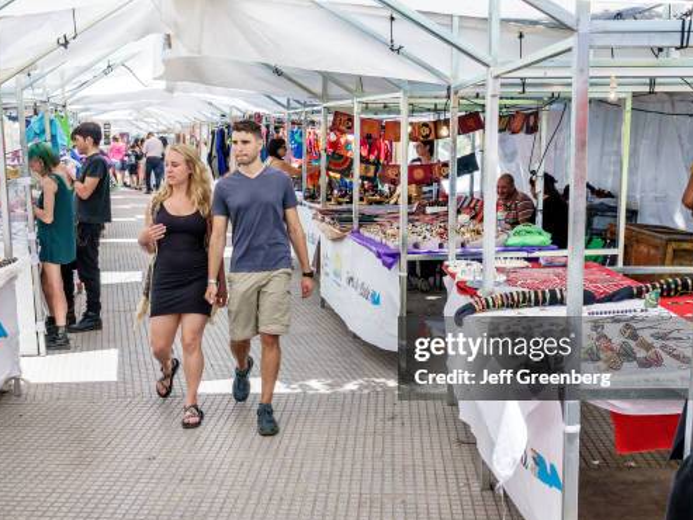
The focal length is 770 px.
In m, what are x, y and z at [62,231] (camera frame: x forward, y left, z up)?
(6.53, 2.45, 0.25)

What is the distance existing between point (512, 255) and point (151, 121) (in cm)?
3130

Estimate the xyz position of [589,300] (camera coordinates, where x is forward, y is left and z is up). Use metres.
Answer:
(4.00, -1.25, -0.21)

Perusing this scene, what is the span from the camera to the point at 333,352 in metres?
6.48

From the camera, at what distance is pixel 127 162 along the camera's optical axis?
27230 millimetres

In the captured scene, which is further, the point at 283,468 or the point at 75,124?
the point at 75,124

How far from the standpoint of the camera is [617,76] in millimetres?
4691

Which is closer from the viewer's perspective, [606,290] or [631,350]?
[631,350]

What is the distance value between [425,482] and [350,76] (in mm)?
5122

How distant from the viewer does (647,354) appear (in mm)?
3169

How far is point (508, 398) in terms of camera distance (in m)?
3.13

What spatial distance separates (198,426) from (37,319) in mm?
2311

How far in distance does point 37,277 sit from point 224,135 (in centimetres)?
976

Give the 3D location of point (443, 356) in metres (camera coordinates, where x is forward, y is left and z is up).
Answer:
(6.23, -0.78, -0.78)

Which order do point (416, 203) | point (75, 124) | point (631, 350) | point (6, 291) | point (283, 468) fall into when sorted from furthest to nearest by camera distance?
point (75, 124) → point (416, 203) → point (6, 291) → point (283, 468) → point (631, 350)

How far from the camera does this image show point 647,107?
9.20 metres

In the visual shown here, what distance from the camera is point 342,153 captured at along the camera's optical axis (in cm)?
959

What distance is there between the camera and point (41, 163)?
6.31 metres

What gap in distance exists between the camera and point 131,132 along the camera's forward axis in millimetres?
46484

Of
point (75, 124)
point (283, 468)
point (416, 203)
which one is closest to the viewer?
point (283, 468)

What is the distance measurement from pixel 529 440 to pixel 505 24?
364cm

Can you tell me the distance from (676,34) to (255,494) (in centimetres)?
279

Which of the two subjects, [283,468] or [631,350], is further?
[283,468]
